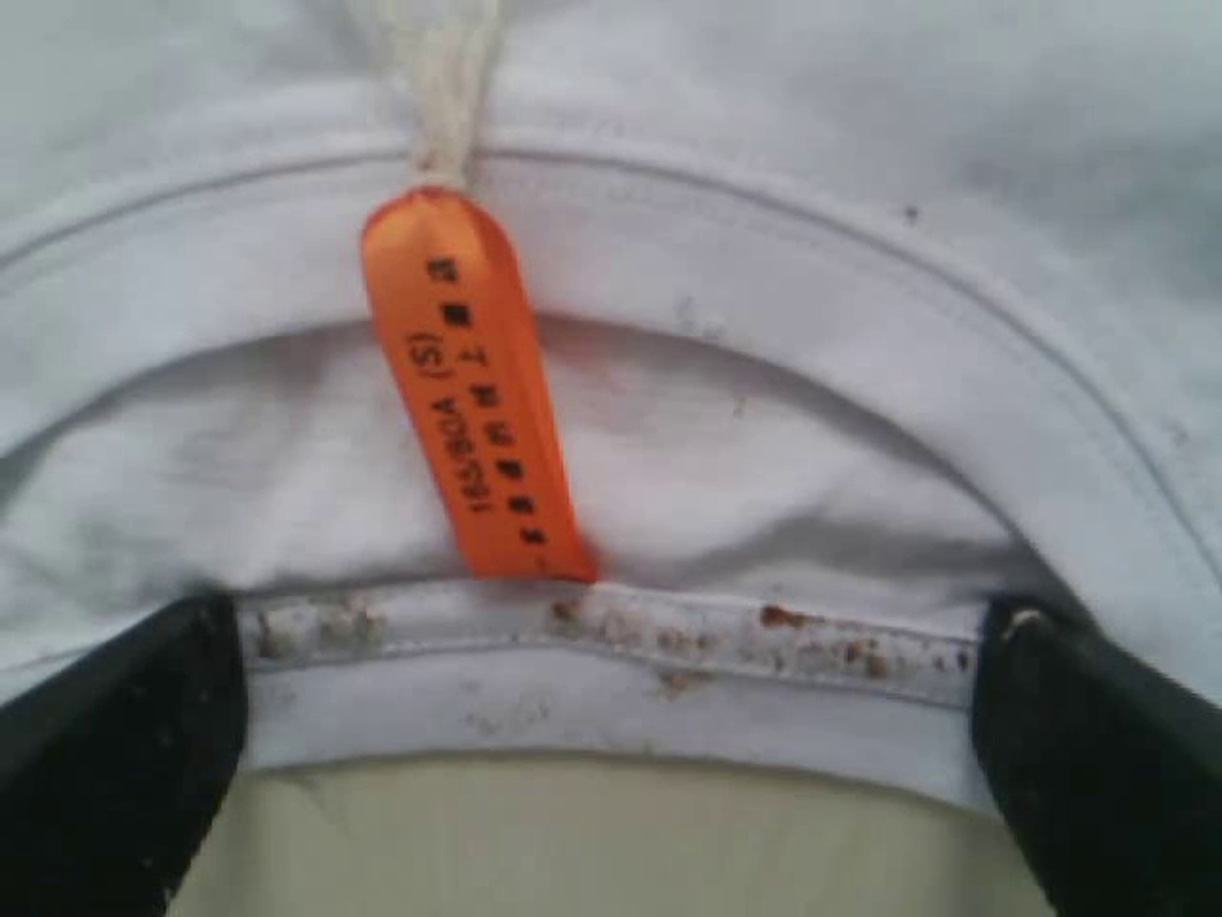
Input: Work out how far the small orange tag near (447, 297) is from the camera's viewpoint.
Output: Depth: 0.086 m.
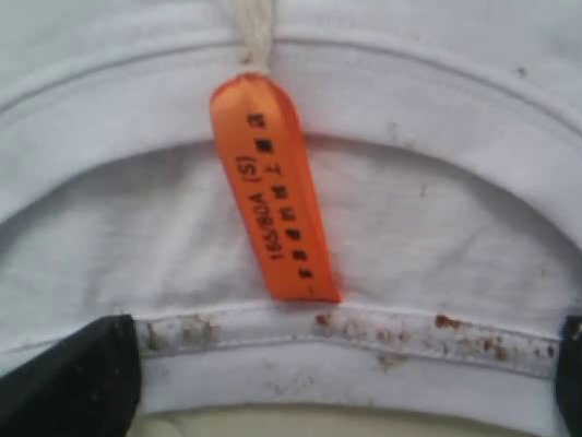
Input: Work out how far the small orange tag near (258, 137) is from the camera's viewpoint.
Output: Depth: 0.086 m.
